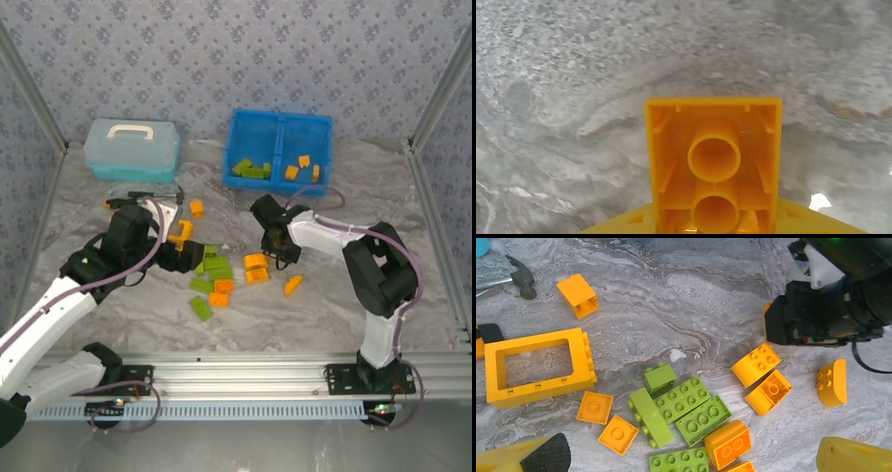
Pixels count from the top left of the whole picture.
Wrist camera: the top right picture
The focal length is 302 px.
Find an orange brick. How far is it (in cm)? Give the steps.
Position in the image: (712, 181)
Opposite edges: (652, 193), (777, 193)
Apparent size = 777 - 652 = 125 px
Physical size ~ 3.1 cm
Distance = focal length * physical size / apparent size = 302 * 3.1 / 125 = 7.5 cm
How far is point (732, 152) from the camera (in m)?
0.077
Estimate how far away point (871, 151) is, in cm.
9.8
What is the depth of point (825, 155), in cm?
9.9
